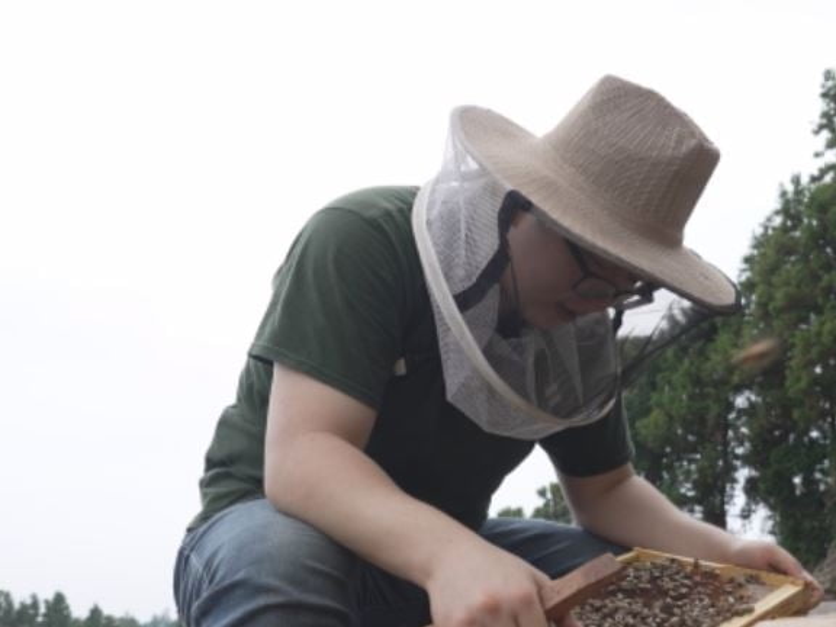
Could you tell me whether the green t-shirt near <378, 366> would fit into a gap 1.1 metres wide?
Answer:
Yes.
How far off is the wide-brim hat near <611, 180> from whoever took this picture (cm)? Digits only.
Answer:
205.1
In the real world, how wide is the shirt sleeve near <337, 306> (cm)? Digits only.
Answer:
20.2
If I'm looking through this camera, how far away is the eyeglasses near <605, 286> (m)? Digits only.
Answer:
2.060
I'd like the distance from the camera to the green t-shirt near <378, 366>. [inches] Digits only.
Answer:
77.4
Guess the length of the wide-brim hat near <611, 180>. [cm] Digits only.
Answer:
39.2
